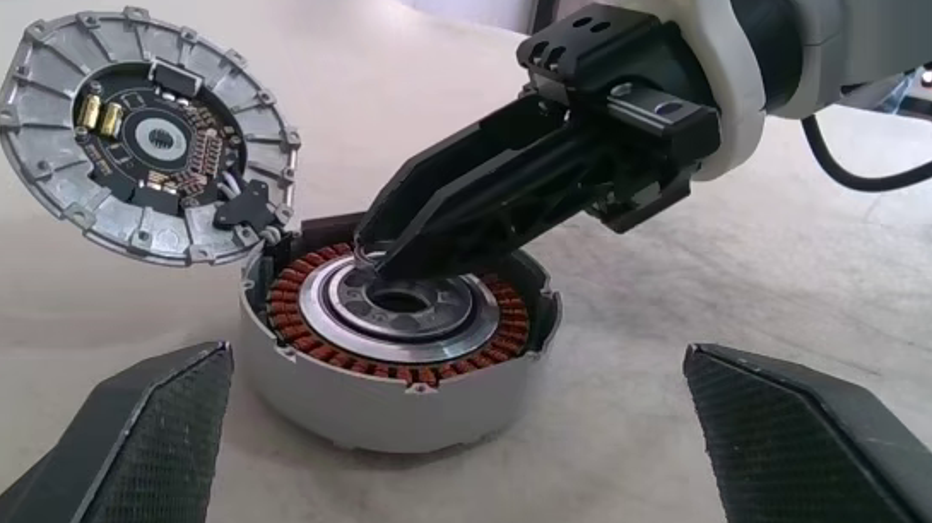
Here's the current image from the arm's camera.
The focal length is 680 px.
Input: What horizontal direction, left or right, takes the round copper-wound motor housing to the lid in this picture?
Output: Left
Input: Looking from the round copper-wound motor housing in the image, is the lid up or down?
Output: Up
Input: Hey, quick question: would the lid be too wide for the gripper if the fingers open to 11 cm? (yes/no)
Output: No
